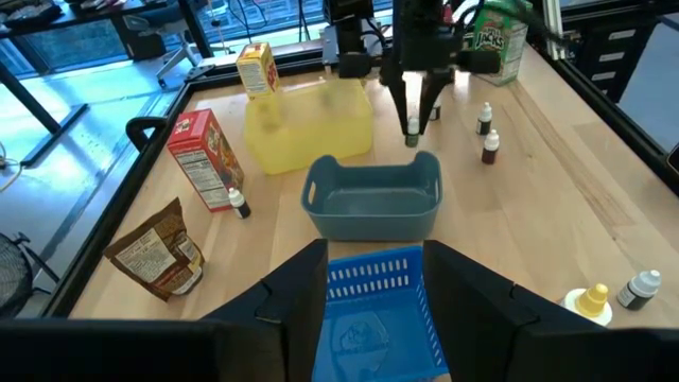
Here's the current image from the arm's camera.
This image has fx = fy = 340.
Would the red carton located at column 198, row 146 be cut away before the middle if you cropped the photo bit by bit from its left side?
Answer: yes
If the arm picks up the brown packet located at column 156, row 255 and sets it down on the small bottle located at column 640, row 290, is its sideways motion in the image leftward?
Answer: no
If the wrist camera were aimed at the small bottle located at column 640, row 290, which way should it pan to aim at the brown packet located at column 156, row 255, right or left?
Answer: left
